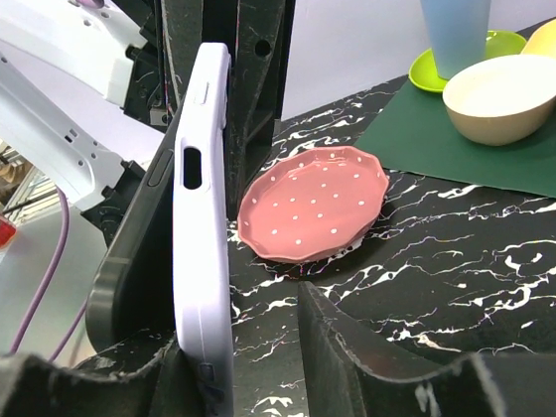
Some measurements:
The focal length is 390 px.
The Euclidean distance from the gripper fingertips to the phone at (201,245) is 6 centimetres.
